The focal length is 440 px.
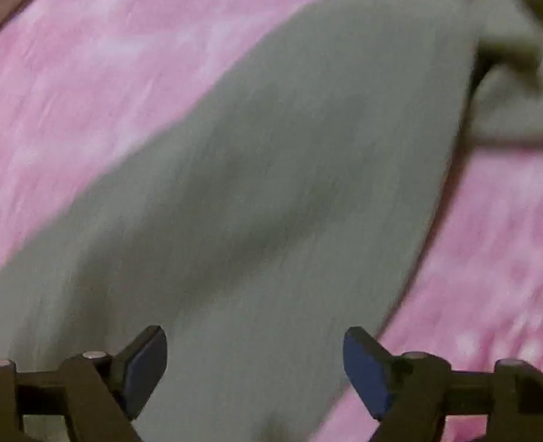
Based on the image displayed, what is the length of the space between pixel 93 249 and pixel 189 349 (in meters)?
0.109

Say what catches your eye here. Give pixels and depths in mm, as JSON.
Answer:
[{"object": "pink bedspread", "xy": [45, 99], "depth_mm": 416}, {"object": "grey knit garment", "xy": [268, 161], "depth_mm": 302}]

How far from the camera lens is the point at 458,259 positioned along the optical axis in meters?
0.248

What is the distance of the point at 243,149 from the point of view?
0.310m

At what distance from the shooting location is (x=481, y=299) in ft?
0.772

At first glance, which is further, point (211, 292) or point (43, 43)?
point (43, 43)

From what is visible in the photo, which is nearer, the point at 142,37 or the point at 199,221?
the point at 199,221

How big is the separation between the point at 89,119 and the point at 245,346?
0.264 metres

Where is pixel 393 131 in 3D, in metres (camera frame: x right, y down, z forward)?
(0.083, -0.061, 0.287)

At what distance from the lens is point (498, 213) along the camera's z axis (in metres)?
0.251

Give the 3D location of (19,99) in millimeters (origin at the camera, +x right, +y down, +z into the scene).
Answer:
(-288, -142, 432)

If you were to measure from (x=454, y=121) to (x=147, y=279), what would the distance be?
0.778 ft

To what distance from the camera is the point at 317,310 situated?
25.9 cm

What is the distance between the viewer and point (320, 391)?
0.783 feet

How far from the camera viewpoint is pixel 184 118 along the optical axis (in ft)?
1.123

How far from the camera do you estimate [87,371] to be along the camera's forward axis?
8.7 centimetres

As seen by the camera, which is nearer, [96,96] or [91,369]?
[91,369]

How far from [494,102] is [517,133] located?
0.094 feet
